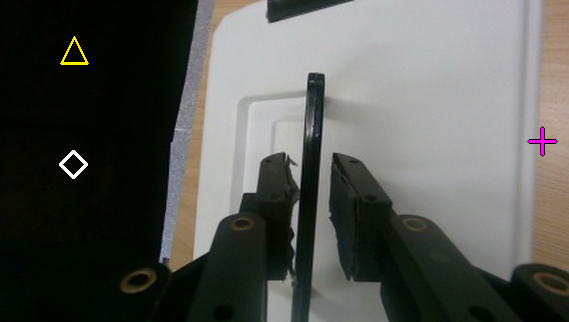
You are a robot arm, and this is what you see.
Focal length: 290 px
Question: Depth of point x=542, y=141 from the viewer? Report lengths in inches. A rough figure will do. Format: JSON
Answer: {"answer_in": 8}

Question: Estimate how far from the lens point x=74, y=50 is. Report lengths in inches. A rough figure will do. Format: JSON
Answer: {"answer_in": 31}

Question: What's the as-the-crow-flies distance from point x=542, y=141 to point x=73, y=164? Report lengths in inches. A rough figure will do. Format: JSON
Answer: {"answer_in": 42}

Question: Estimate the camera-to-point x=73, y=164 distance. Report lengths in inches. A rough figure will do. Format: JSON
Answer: {"answer_in": 35}

